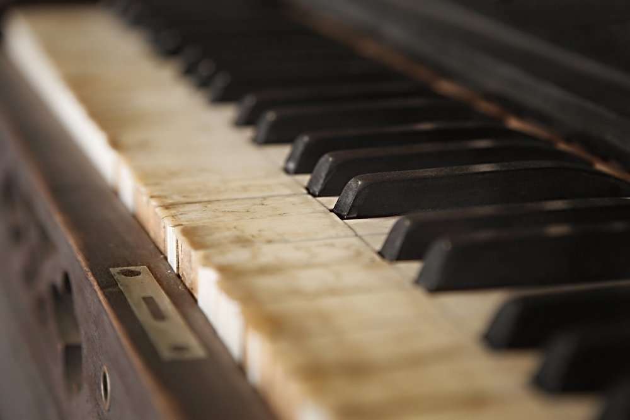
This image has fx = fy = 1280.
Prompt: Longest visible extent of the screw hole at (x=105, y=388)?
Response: 1.2 centimeters

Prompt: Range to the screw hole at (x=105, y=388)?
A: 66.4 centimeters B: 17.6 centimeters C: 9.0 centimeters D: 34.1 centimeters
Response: D: 34.1 centimeters

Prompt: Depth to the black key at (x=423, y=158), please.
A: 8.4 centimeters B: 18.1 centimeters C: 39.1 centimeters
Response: C: 39.1 centimeters

